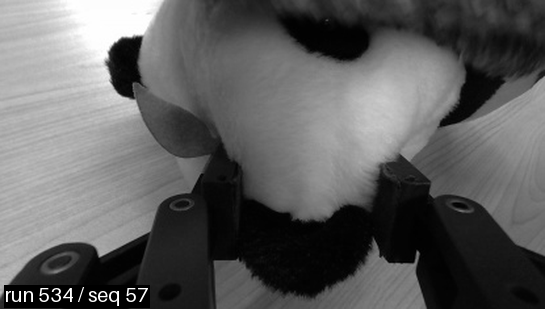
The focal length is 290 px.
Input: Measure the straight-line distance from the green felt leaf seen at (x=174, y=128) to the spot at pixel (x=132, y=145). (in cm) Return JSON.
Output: {"result_cm": 4.3}
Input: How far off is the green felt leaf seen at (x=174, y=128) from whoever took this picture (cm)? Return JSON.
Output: {"result_cm": 11.9}
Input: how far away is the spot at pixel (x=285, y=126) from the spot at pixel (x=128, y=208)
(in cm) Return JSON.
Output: {"result_cm": 8.8}
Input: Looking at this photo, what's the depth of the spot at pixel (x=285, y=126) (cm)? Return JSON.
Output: {"result_cm": 8.6}
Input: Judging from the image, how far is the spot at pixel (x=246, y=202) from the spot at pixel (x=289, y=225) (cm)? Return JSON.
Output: {"result_cm": 1.6}
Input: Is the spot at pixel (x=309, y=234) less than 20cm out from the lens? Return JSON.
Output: {"result": true}
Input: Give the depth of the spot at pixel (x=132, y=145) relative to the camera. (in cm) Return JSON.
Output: {"result_cm": 14.7}
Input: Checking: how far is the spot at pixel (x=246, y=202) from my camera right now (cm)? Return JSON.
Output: {"result_cm": 8.8}
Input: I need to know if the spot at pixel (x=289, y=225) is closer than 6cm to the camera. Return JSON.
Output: {"result": false}
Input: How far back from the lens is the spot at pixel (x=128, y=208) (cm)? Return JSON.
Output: {"result_cm": 12.9}
